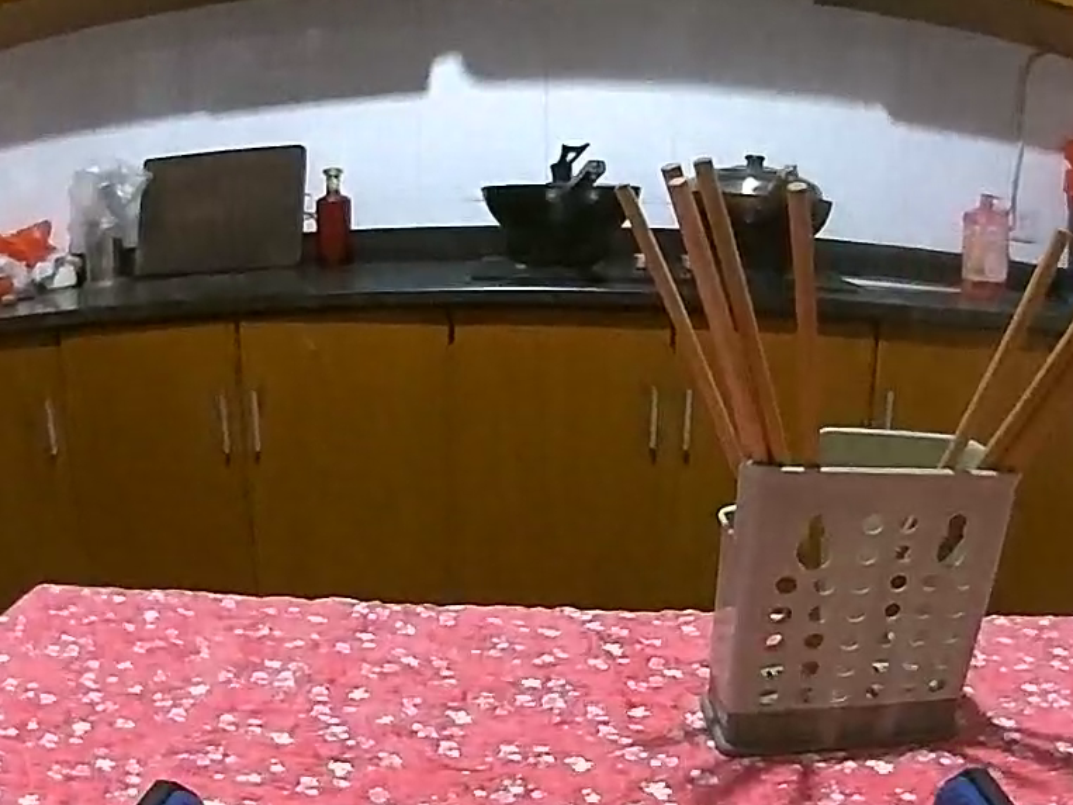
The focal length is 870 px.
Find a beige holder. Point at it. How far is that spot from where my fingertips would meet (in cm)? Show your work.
Where the fingertips would meet: at (569, 760), depth ≈ 13.1 cm
Beige holder: at (858, 569), depth ≈ 37.1 cm
Ahead = object depth − fingertip depth = 37.1 − 13.1 = 24.0 cm
Right of the fingertips ≈ 12.8 cm
Down from the fingertips ≈ -1.9 cm
Total distance = √(ahead² + right² + down²) = √(24.0² + 12.8² + (-1.9)²) = 27.3 cm
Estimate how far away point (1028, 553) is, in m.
1.653
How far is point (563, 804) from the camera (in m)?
0.365
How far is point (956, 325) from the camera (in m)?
1.490
